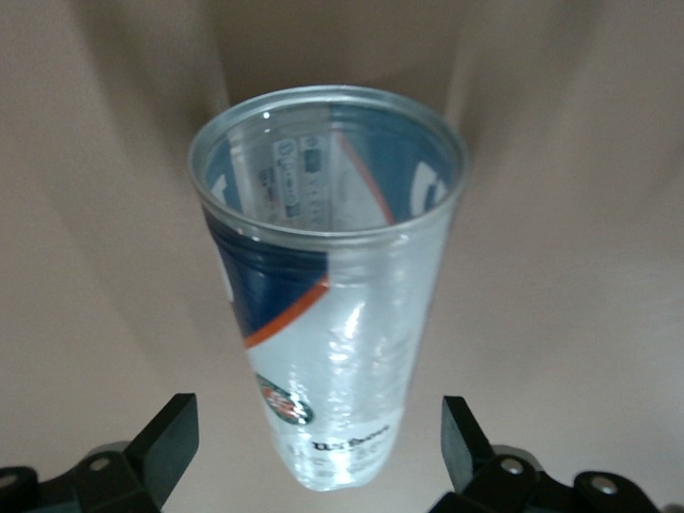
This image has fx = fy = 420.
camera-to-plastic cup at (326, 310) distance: 10.7 cm
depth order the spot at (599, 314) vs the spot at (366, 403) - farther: the spot at (599, 314)
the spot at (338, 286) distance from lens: 10.0 cm
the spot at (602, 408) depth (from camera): 33.3 cm
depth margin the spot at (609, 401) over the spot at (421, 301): 19.7 cm
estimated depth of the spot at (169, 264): 19.6 cm
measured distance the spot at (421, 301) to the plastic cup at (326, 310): 3.5 cm
